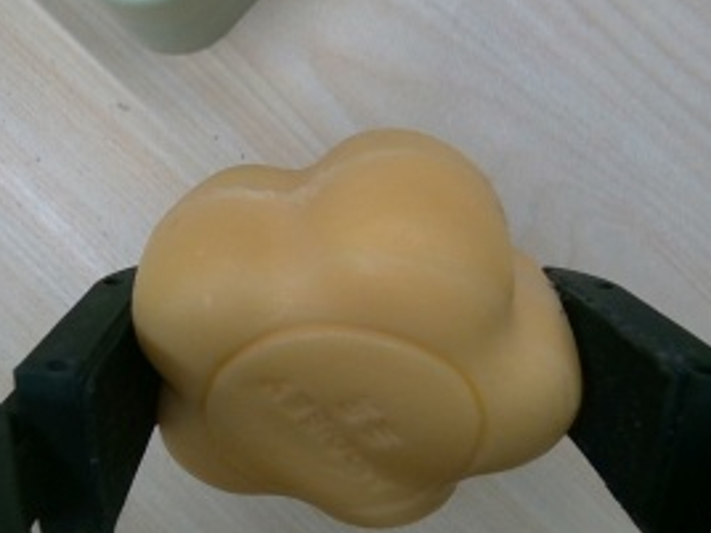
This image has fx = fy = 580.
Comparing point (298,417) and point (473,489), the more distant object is point (473,489).
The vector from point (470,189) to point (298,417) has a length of 1.4 inches.
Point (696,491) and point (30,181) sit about 6.9 inches from each other.
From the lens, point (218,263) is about 2.7 inches away.
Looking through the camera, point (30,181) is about 6.5 inches away.
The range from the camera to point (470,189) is 2.8 inches.
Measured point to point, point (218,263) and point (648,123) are 5.6 inches apart.
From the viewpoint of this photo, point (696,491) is 2.9 inches away.
